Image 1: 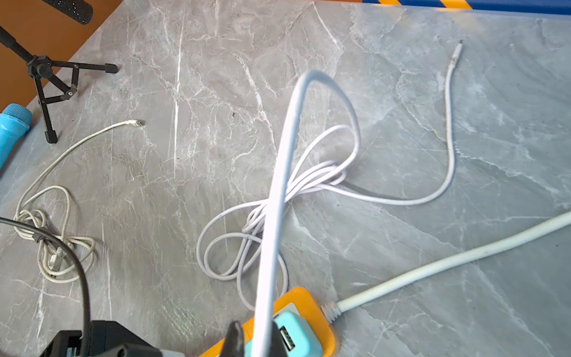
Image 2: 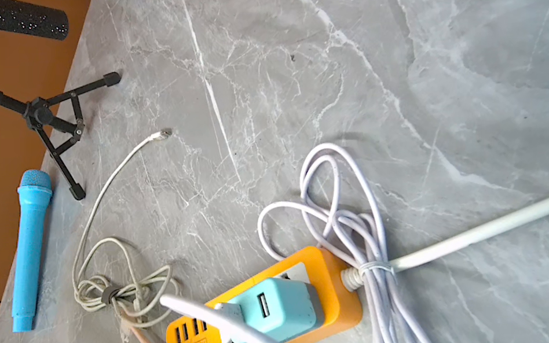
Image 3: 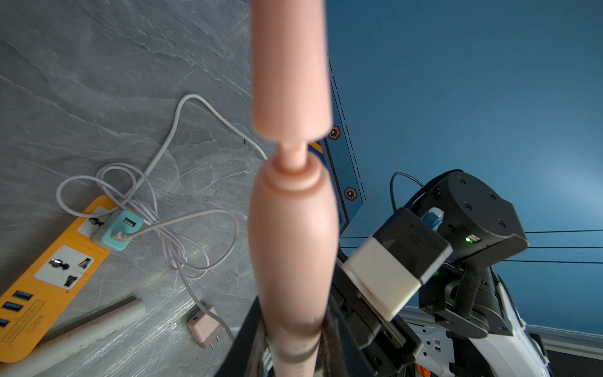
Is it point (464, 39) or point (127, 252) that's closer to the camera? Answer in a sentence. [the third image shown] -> That's point (127, 252).
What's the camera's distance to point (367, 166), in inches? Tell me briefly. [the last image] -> 25.3 in or so.
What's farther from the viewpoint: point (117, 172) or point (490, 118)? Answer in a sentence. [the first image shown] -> I'd go with point (117, 172).
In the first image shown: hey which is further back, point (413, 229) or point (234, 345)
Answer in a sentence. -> I think point (413, 229).
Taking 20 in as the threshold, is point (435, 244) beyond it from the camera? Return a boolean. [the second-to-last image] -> false
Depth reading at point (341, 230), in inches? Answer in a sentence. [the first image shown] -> The depth is 10.6 in.
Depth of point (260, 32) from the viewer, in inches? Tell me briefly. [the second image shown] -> 15.7 in from the camera.
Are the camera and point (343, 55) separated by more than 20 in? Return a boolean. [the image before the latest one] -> false
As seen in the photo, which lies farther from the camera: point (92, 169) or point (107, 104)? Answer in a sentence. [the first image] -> Point (107, 104) is deeper.
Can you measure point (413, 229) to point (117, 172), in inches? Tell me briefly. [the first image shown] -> ~15.0 in
